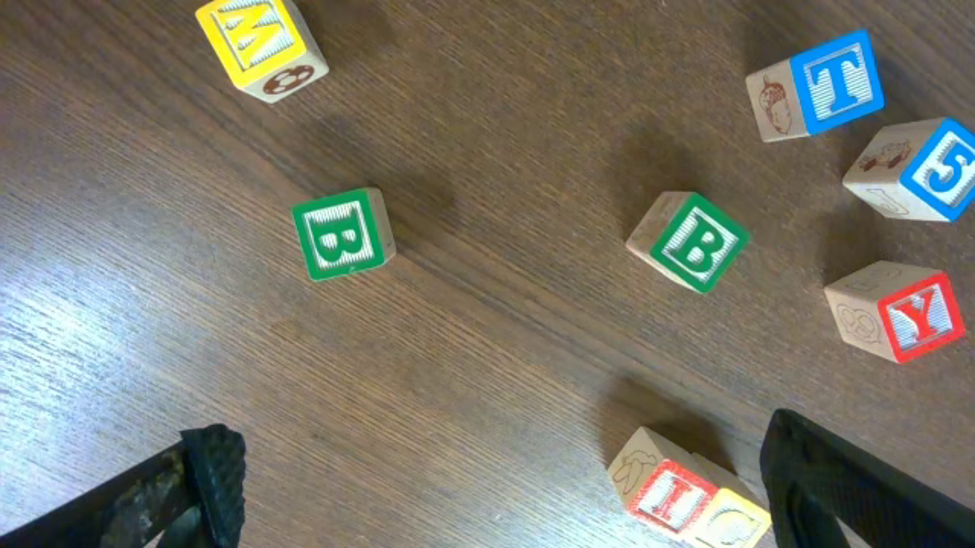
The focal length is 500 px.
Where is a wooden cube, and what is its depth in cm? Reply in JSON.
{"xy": [891, 302], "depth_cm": 19.9}
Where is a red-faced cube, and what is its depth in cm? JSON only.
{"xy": [664, 487], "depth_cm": 21.0}
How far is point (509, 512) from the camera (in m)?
0.243
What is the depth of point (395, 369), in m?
0.229
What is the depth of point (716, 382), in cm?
23.5
